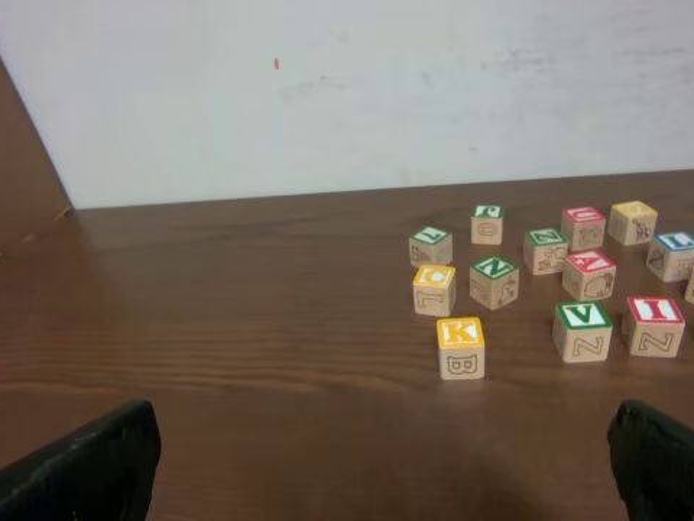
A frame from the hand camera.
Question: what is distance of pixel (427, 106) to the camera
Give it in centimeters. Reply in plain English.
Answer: Measured from the camera, pixel (427, 106) is 56.0 centimeters away.

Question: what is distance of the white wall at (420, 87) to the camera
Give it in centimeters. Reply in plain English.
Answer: Measured from the camera, the white wall at (420, 87) is 55.0 centimeters away.

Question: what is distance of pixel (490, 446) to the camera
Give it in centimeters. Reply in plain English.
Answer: Measured from the camera, pixel (490, 446) is 27.1 centimeters away.

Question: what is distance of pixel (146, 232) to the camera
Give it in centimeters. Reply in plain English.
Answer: Measured from the camera, pixel (146, 232) is 61.1 centimeters away.

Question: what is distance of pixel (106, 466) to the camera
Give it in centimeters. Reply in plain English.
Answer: Measured from the camera, pixel (106, 466) is 8.1 centimeters away.

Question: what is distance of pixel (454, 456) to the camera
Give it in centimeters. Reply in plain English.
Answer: Measured from the camera, pixel (454, 456) is 27.0 centimeters away.

